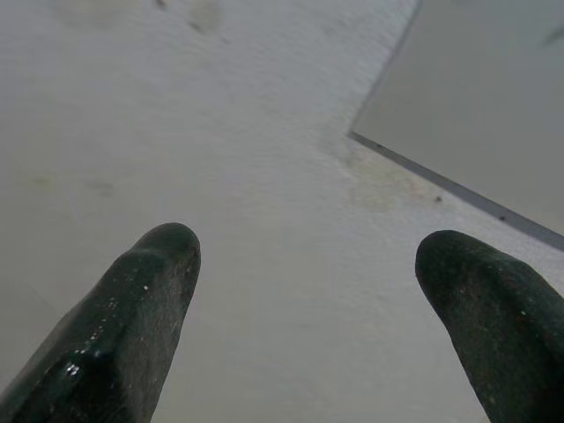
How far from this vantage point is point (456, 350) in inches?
3.48

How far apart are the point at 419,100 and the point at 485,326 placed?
0.782ft

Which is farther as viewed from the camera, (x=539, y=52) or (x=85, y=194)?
(x=85, y=194)

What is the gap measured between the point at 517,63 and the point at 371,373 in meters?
0.321

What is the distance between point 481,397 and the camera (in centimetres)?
7.5

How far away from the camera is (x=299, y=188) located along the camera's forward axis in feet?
1.081

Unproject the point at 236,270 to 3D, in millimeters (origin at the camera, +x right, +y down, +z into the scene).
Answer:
(-54, 64, 380)

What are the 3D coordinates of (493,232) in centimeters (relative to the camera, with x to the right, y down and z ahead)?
(17.1, 1.9, 30.0)

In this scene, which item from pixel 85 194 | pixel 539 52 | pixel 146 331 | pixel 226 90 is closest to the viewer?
pixel 146 331

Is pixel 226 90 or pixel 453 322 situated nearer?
pixel 453 322

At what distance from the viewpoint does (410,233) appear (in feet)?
1.050

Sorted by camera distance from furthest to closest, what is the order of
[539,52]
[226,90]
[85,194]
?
[85,194] → [226,90] → [539,52]

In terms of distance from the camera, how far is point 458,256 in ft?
0.274

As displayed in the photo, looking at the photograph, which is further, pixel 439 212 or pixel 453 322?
pixel 439 212

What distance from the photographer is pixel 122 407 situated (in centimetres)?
6.1

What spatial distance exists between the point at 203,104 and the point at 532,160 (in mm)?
271

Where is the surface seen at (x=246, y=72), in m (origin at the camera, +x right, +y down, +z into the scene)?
(-0.035, -0.115, 0.302)

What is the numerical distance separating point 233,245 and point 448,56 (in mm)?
251

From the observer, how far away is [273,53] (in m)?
0.291

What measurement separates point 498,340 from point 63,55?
1.325 feet

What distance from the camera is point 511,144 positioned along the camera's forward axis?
272 millimetres

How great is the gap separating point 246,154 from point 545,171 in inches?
9.44

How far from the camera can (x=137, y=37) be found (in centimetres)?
31.3
